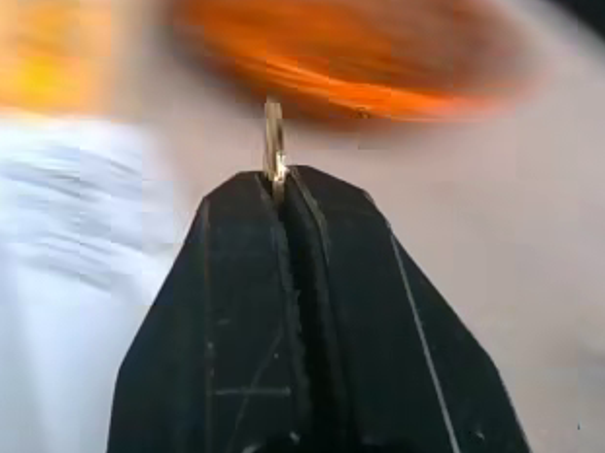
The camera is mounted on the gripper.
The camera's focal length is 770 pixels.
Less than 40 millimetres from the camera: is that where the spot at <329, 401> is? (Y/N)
N
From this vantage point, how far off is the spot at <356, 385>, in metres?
0.064 metres
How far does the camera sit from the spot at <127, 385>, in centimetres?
6.6 centimetres
